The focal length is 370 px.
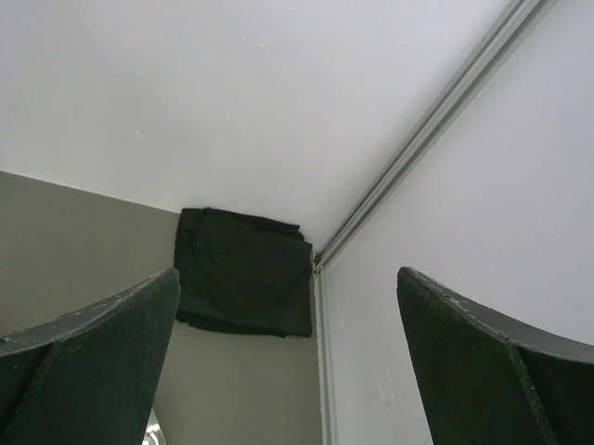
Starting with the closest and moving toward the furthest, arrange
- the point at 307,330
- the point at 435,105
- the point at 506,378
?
the point at 506,378 < the point at 435,105 < the point at 307,330

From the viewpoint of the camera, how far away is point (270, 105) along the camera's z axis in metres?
0.558

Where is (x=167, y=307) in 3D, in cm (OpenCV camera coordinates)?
(-4.5, 2.8, 12.6)

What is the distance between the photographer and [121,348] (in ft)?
0.308

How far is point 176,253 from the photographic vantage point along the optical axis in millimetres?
669

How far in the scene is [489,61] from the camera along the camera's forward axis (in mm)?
485

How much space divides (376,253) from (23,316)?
0.555 m

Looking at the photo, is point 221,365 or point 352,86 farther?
point 221,365

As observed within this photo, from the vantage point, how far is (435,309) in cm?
10.6

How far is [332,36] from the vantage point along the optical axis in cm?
48.2

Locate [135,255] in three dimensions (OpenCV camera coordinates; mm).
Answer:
(-287, 53, 646)

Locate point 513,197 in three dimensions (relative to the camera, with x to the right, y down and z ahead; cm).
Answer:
(24.6, -3.2, 41.0)

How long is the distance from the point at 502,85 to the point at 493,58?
46 millimetres

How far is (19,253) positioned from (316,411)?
54.1cm

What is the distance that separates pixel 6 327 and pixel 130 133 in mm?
336

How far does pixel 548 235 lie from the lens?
1.187 feet

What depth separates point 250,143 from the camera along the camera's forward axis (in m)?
0.611

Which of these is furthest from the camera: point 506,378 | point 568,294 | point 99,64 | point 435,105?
point 435,105

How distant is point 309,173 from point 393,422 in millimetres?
417

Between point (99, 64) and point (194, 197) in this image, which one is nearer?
point (99, 64)

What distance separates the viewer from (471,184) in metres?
0.471

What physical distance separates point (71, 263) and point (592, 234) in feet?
2.271

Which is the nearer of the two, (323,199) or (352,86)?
(352,86)
